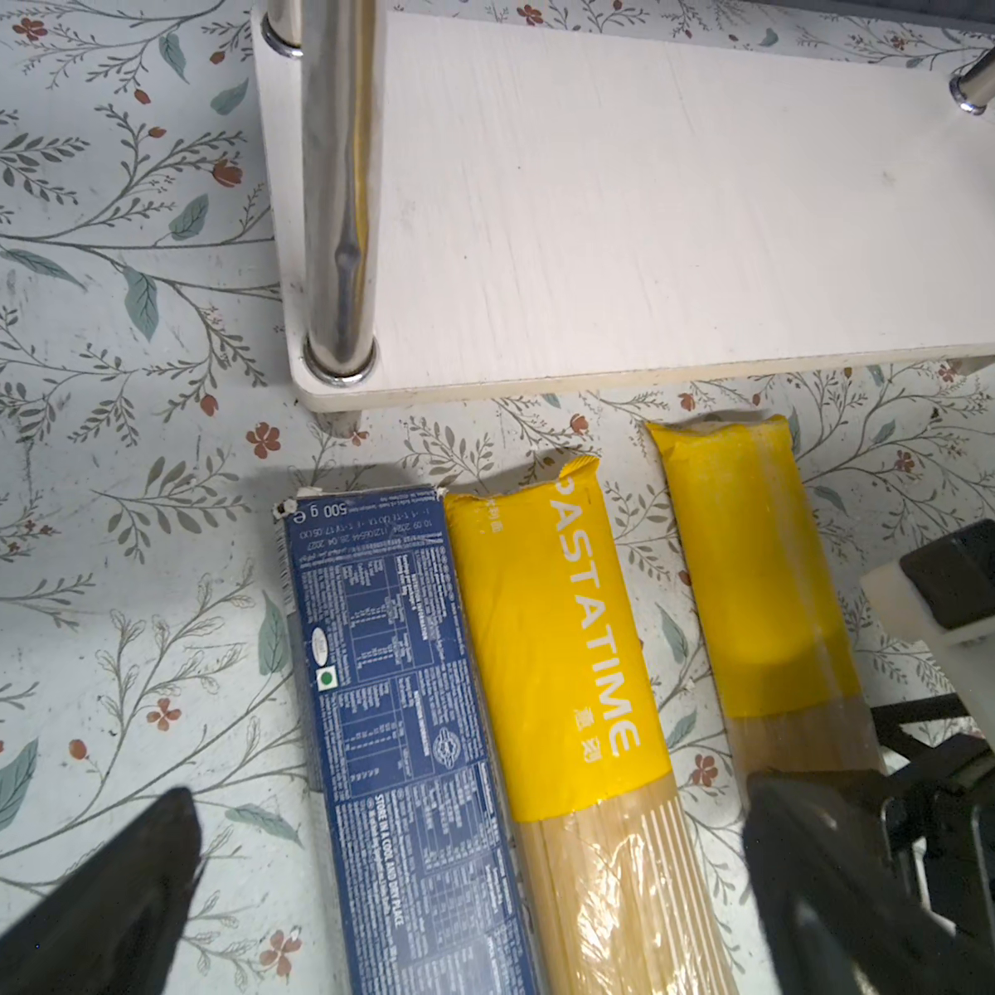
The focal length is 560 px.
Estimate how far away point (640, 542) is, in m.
0.317
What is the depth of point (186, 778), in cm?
23.7
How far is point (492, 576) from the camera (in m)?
0.270
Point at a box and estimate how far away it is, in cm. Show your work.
Pixel: (391, 689)
Endpoints: (317, 762), (489, 735)
Apparent span = √((489 - 317)² + (762 - 735)²) = 174 px
Physical span ≈ 7.1 cm
Distance = focal length · physical span / apparent span = 560 · 7.1 / 174 = 22.9 cm
